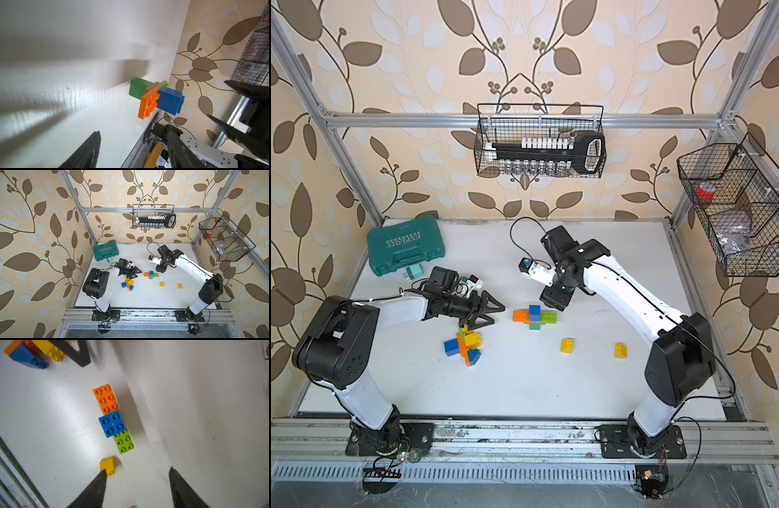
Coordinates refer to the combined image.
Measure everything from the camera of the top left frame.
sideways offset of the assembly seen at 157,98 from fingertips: Right by 3.8 centimetres
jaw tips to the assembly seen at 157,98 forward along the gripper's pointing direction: 6.5 centimetres
